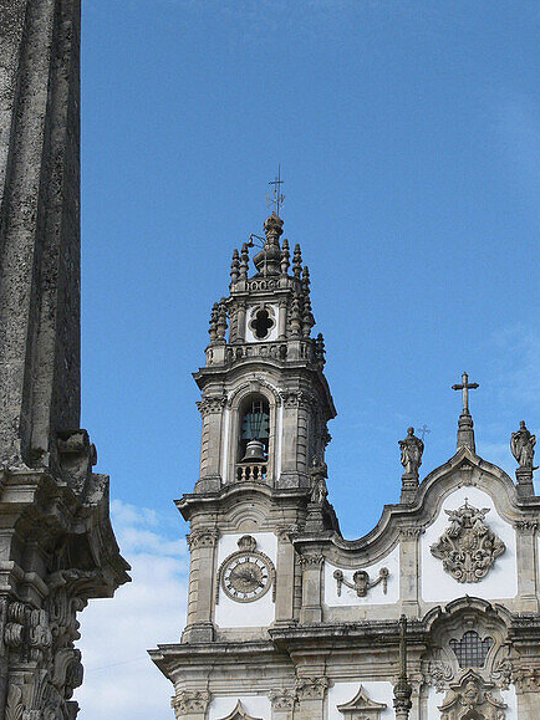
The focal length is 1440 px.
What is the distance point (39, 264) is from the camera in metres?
9.63

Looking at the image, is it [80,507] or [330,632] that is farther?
[330,632]

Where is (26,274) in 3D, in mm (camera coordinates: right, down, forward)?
(-1575, -553, 9475)

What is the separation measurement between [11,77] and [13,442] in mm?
2870

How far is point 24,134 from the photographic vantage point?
10.1 meters

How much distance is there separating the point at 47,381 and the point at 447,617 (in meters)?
25.4

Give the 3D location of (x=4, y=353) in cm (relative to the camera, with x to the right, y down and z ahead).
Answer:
(-168, -4, 922)

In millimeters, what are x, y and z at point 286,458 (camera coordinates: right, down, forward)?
(437, 2552, 37320)

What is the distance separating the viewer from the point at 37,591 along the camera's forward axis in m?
8.56

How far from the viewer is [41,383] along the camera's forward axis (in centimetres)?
924

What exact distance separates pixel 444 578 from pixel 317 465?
490 cm

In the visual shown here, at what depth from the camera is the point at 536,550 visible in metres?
34.0

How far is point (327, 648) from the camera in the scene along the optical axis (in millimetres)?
33788

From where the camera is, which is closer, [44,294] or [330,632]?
[44,294]

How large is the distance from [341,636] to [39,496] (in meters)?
26.0

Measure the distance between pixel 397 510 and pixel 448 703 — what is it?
5.10m

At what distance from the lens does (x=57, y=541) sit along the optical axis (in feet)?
29.2

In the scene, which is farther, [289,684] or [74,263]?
[289,684]

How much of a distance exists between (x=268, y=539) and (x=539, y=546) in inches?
271

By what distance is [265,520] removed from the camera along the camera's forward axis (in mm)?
36493

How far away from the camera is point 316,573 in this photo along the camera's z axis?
34908mm
